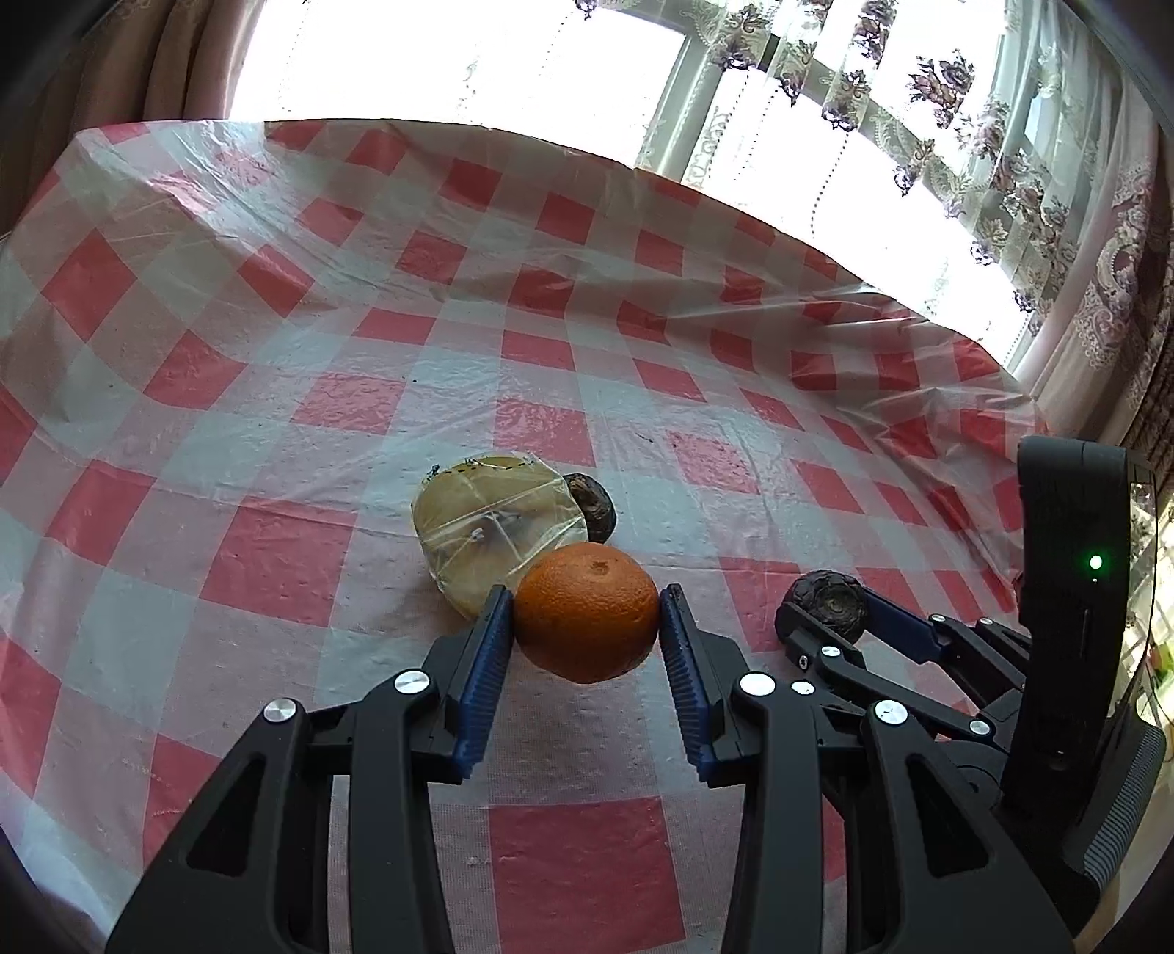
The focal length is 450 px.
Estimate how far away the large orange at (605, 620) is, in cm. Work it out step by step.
Physical size ≈ 3.8 cm
Endpoints: (522, 582), (653, 642)
Size in the image = √((653 − 522)² + (642 − 582)²) = 144 px
Depth = focal length × physical size / size in the image = 450 × 3.8 / 144 = 11.9 cm
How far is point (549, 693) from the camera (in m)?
0.144
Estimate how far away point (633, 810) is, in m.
0.119
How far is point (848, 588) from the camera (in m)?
0.181
